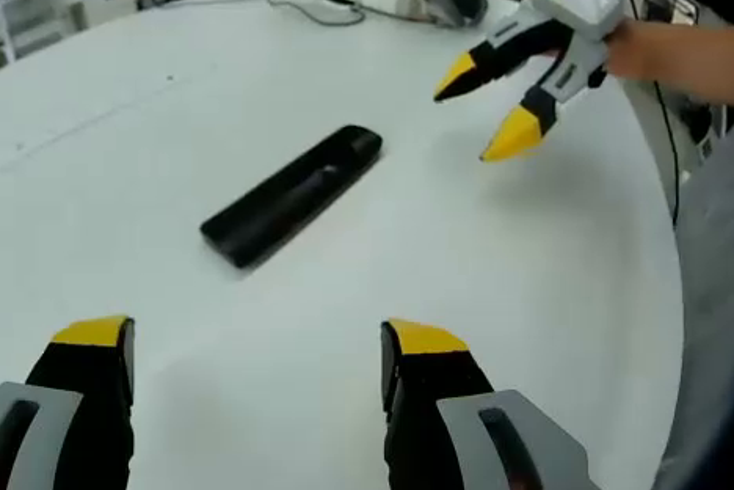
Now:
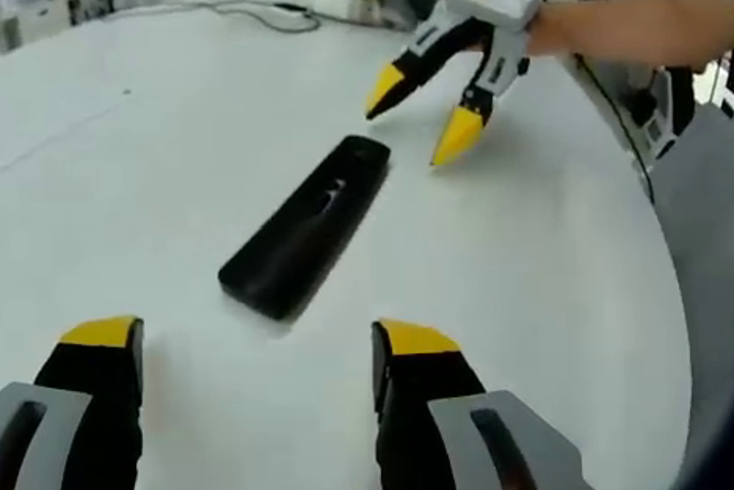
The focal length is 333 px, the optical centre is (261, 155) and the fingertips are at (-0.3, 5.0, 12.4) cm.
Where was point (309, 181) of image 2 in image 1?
[303, 159]
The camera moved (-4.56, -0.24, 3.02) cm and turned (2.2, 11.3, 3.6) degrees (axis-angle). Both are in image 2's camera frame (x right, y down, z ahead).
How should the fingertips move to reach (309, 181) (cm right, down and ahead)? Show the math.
In image 1: (303, 159)
Lens distortion: small
Without the rotation = (303, 159) rotated by (-2.2, -11.3, -3.6) degrees = (238, 171)
Shift in x = 238 − 309 = -71 px
Pixels from centre = 238 − 261 = -23 px
Depth = (focal length × move right − pixels from centre × move ahead) ÷ shift = (333 × (-4.56) − (-23) × 3.02) ÷ (-71) = (-1518.48 − (-69.46)) ÷ (-71) = -1449.02 ÷ (-71) = 20.4 cm
Right of the camera = (x − centre x) × depth ÷ focal length = (309 − 261) × 20.4 ÷ 333 = 2.9 cm
Down from the camera = (y − centre y) × depth ÷ focal length = (181 − 155) × 20.4 ÷ 333 = 1.6 cm
Offset = (right, down, depth) − fingertips = (2.9, 1.6, 20.4) − (-0.3, 5.0, 12.4) = (3.2, -3.4, 8.0) cm
If I closed now, would that point be between the fingertips? no
